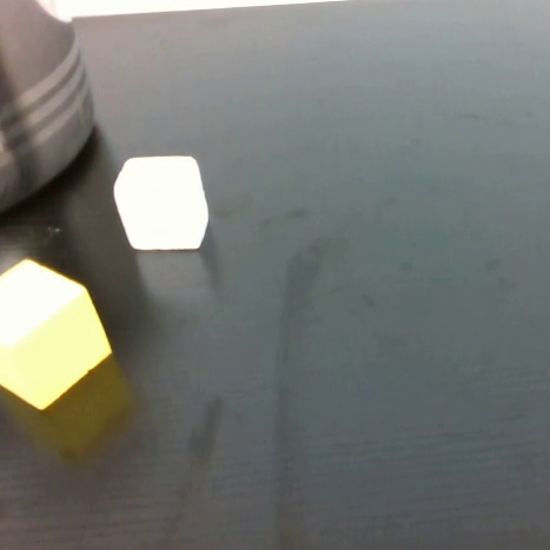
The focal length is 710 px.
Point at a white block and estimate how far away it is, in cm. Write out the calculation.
Pixel: (163, 201)
Edges: (160, 157), (160, 250)
Span in pixels = 250 − 157 = 93 px
Actual span ≈ 5.0 cm
Depth = focal length × actual span ÷ span in pixels = 710 × 5.0 ÷ 93 = 38.2 cm
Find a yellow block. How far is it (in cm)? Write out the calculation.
Pixel: (47, 331)
Edges: (55, 271), (55, 401)
Span in pixels = 401 − 271 = 130 px
Actual span ≈ 5.5 cm
Depth = focal length × actual span ÷ span in pixels = 710 × 5.5 ÷ 130 = 30.0 cm
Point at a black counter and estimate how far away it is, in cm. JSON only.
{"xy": [471, 220], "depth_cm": 39.2}
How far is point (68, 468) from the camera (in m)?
0.282
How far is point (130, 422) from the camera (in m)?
0.298
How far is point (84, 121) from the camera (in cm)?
42.8
